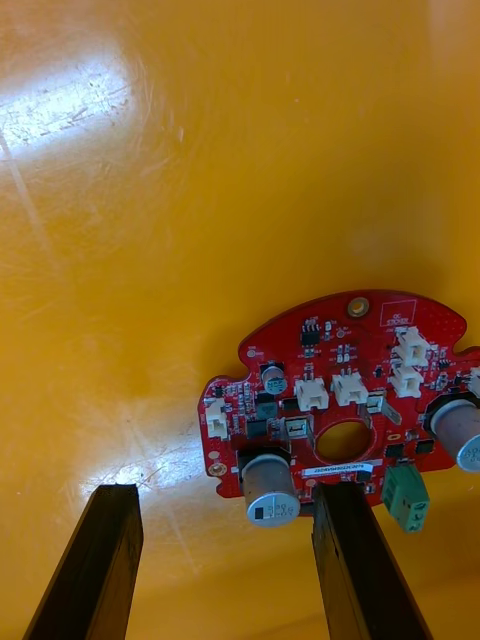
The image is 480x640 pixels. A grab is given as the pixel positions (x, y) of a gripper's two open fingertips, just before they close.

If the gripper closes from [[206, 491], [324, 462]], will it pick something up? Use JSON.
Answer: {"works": true}

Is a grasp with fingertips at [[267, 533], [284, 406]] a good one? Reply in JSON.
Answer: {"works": true}

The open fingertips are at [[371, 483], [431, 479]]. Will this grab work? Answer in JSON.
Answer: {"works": true}

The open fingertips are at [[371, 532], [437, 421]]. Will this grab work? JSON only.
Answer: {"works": false, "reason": "blocked"}

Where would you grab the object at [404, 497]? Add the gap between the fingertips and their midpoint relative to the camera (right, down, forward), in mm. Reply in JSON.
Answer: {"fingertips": [[356, 494], [441, 484]], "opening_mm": 31, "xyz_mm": [59, 62, 134]}

